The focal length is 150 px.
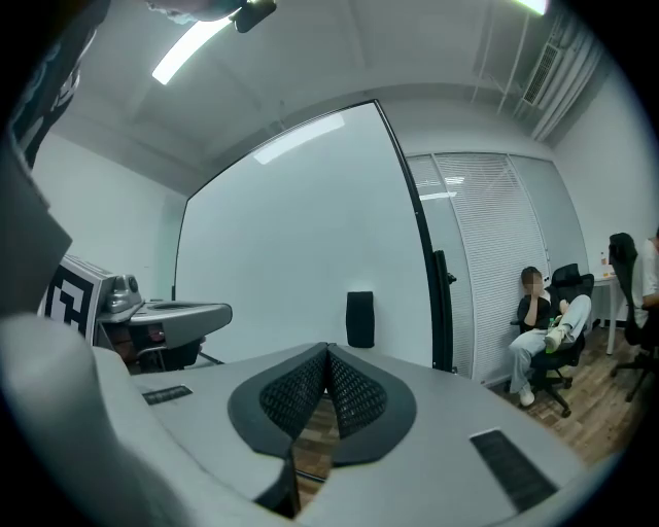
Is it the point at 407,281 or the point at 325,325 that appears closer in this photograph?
the point at 407,281

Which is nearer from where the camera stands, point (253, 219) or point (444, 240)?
point (253, 219)

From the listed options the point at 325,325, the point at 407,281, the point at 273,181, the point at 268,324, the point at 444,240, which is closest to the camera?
the point at 407,281

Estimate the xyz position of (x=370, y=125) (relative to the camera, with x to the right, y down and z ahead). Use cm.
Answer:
(12.3, -42.2, 37.9)

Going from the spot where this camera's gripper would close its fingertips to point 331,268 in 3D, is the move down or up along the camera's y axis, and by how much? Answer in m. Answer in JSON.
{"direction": "up", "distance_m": 0.040}

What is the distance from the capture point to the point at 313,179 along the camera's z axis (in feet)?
1.356

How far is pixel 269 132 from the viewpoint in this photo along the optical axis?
179.8 centimetres

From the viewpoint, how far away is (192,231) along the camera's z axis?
653 mm

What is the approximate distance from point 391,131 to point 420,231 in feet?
1.041

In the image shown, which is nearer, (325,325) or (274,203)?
(325,325)

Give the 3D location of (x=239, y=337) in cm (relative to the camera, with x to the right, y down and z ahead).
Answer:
(-29.1, 24.0, 42.9)

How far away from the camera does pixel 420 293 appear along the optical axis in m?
0.284

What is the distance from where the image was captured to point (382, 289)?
312 mm

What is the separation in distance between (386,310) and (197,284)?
749 millimetres

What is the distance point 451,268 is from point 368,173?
4.377 ft

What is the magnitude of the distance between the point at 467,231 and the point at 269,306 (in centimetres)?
172.6

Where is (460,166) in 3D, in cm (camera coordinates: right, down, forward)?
(143.9, -106.1, 125.0)

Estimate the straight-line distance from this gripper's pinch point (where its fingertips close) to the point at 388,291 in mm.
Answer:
238

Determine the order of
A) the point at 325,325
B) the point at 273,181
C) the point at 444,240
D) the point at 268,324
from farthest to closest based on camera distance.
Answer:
the point at 444,240, the point at 273,181, the point at 268,324, the point at 325,325

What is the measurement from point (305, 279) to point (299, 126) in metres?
0.584

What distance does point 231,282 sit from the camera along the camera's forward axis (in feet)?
1.547

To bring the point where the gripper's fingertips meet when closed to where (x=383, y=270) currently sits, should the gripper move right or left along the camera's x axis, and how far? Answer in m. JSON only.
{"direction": "right", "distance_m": 0.119}

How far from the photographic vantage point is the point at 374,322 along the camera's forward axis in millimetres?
280

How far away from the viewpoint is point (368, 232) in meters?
0.339

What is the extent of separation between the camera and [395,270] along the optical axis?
0.308 metres

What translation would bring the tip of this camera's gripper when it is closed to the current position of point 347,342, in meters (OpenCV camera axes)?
(0.045, 0.123, 0.212)

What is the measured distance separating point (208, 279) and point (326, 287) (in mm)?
509
